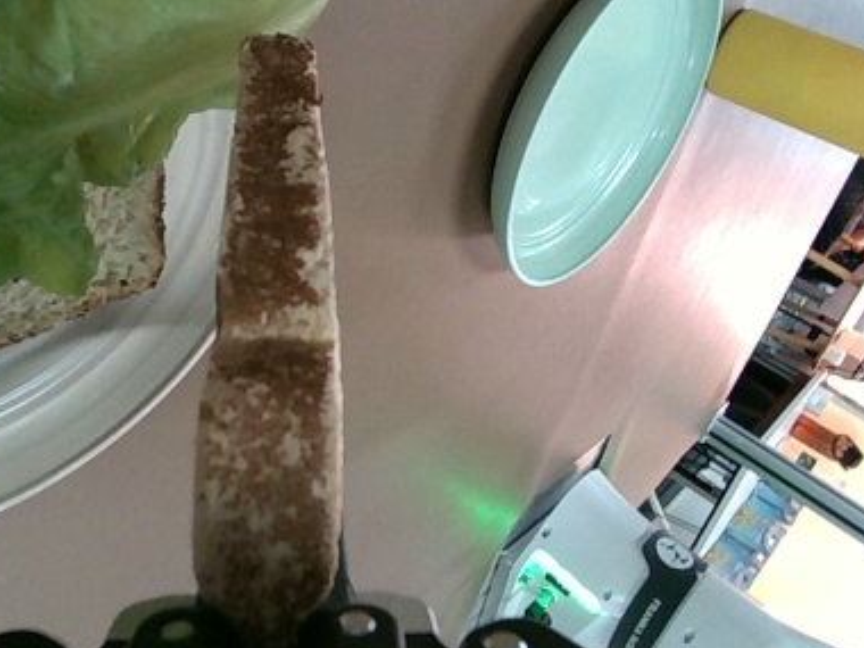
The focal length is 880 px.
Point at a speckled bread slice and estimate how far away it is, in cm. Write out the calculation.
Location: (271, 414)
Opposite edges: (212, 358), (337, 362)
Span in the image = sqrt((337 - 212)^2 + (362 - 358)^2) = 125 px
Physical span ≈ 1.8 cm
Distance = focal length * physical span / span in the image = 880 * 1.8 / 125 = 12.7 cm
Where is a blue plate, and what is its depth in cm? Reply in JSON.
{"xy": [603, 108], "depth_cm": 50.8}
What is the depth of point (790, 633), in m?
0.78
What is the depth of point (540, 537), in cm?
84.7
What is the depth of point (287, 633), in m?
0.12
